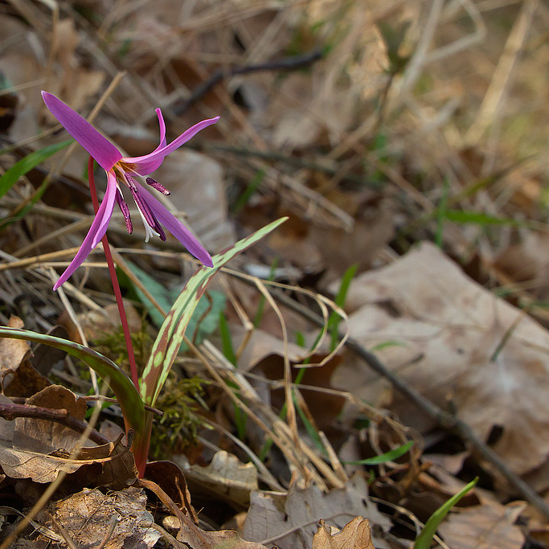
Operator: Range to the pink flower stem at <113, 278>? Answer in mm.
Robot: Its depth is about 210 mm.
Operator: Range to the spot at pixel <54, 364>? Answer in mm.
Robot: Its depth is about 272 mm.
Operator: Range to the long narrow leaf at <71, 349>? Answer in mm.
Robot: Its depth is about 196 mm.
Operator: Range to the purple flower at <131, 180>? Answer in mm.
Robot: Its depth is about 200 mm.
Operator: Range to the dry brown leaf at <53, 462>? Answer in mm.
Robot: Its depth is about 220 mm.
